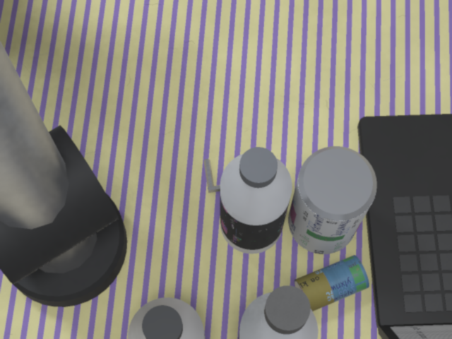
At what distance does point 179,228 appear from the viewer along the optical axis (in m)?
0.827

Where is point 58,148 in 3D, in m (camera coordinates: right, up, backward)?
(-0.129, 0.016, -0.666)

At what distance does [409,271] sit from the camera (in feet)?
2.630

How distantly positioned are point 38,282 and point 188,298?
13.9 cm

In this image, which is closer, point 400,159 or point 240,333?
point 240,333

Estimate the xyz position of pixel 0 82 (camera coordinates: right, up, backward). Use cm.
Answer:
(-13.2, 5.1, -50.4)

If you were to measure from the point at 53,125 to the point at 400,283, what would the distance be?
0.373m

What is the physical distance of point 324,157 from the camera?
72.2 cm

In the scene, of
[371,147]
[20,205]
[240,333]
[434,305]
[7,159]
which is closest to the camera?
[7,159]

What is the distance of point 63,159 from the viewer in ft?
2.144

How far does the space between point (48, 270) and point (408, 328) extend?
327 mm

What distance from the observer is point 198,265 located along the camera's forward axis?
0.815 meters

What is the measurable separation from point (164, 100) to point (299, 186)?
0.706ft

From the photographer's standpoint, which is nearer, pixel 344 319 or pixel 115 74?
pixel 344 319

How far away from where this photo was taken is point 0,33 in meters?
0.898

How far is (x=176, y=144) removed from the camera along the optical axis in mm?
857

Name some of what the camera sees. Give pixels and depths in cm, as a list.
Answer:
- battery [333,282]: 77.7 cm

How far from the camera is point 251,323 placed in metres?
0.637
